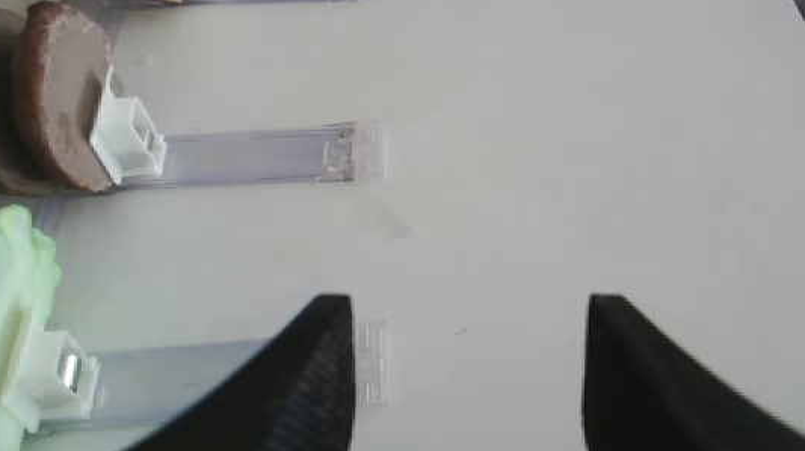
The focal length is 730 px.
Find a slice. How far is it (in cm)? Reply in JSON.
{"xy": [62, 62], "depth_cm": 28.8}
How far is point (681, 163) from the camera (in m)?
0.377
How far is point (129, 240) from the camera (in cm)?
32.5
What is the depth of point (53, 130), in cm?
28.0
